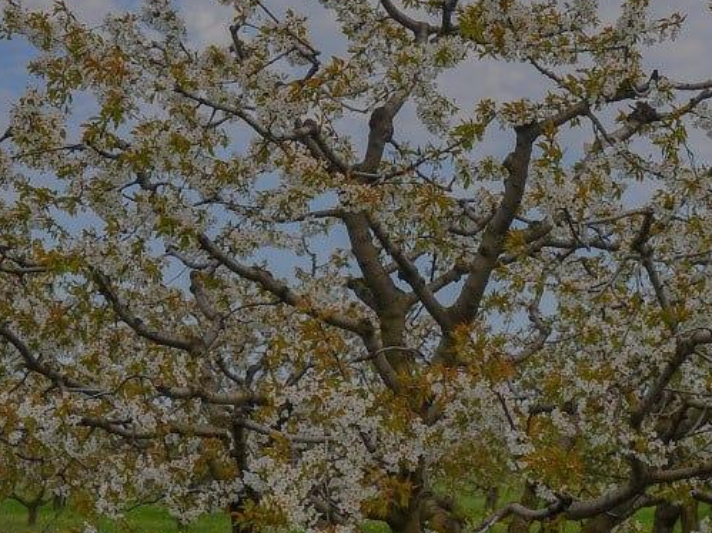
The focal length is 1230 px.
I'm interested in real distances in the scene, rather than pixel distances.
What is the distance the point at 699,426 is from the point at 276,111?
4.55 m

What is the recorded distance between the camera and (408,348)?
10325mm

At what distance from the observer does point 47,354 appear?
37.6 ft

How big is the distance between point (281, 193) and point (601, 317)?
3.68 meters

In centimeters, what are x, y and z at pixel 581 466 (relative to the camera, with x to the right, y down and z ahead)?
(174, 155, 948)

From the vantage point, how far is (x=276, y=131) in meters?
10.1

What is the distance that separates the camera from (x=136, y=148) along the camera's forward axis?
9.53 metres

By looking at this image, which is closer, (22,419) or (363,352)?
(22,419)

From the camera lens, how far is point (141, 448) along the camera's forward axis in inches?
421

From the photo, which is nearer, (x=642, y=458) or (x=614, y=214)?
(x=642, y=458)

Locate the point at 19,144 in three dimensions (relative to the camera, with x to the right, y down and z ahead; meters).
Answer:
(-2.79, -1.02, 10.36)

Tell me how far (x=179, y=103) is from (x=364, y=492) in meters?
3.43

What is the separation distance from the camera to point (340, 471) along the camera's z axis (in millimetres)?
9393

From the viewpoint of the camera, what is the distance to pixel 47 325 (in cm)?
1085

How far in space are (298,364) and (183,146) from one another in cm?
227

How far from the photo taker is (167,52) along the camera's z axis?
37.7ft

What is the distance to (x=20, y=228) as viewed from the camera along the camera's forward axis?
1099 cm

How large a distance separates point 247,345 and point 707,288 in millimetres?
5303

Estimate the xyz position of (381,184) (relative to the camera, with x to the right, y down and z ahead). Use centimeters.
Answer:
(21, -68, 1017)

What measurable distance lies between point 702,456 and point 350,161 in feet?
14.8
